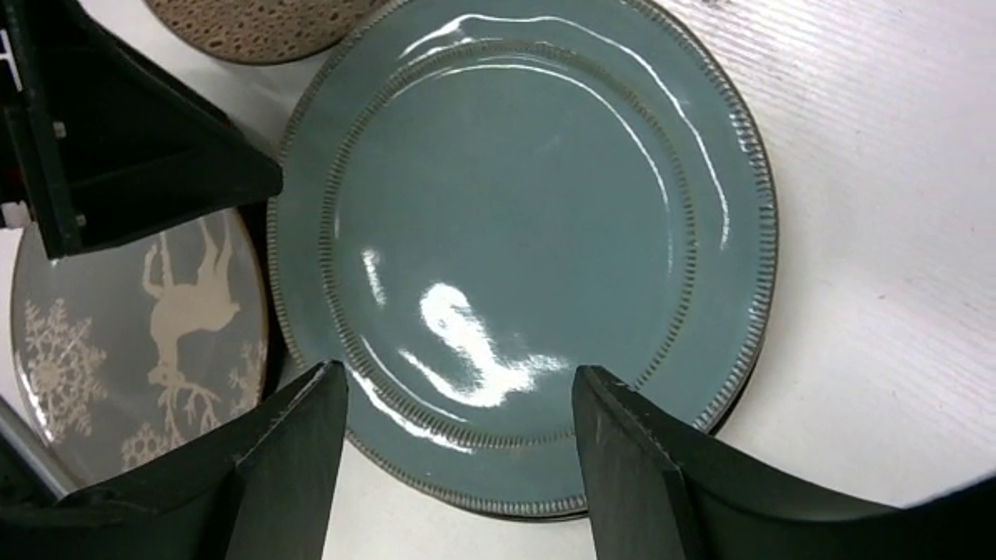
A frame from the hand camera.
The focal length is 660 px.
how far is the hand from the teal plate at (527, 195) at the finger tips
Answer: About 0.146 meters.
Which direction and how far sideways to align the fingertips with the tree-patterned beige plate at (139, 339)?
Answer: Left by 0.188 meters.
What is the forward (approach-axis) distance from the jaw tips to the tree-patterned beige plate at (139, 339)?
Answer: About 0.144 meters.
